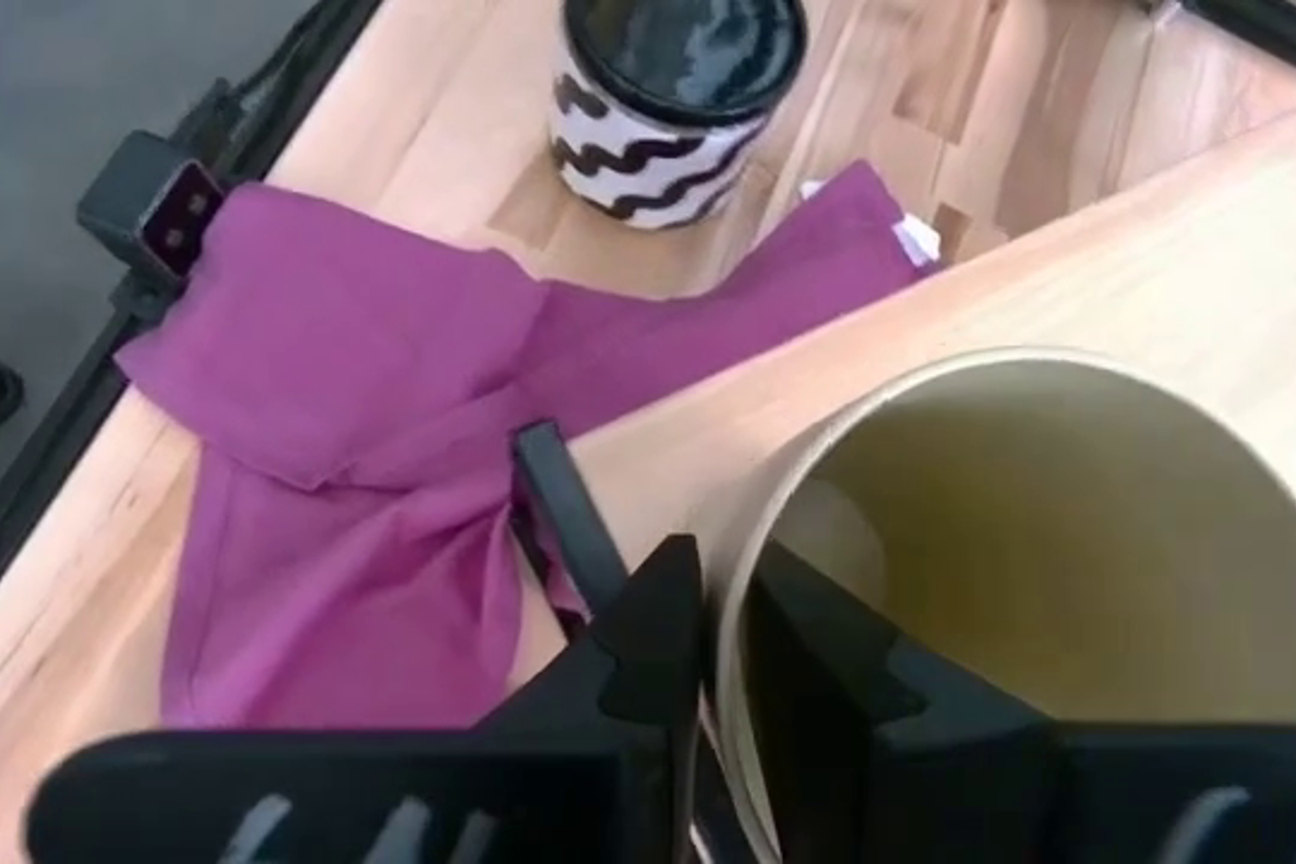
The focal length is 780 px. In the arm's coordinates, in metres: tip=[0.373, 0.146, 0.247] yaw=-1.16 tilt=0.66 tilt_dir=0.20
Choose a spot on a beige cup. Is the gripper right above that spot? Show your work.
Beige cup: pixel (1023, 577)
Where the gripper would land: (583, 627)
Gap right in the image ~ 0.067 m
Gap up in the image ~ 0.003 m
Image right, in the arm's axes = (cos(yaw), sin(yaw)) = (cos(-1.16), sin(-1.16)) = (0.399, -0.917)
Image up, in the arm's axes = (-sin(yaw), cos(yaw)) = (0.917, 0.399)
Move = gap right * image right + gap up * image up = 0.067 * (0.399, -0.917) + 0.003 * (0.917, 0.399) = (0.029, -0.060) m
Target = tip + move = (0.373, 0.146) + (0.029, -0.060) = (0.402, 0.086) m
Length of the move = sqrt(0.029**2 + (-0.060)**2) = 0.067 m
Lined up (within 0.02 m)? 0.067 >= 0.02, so no
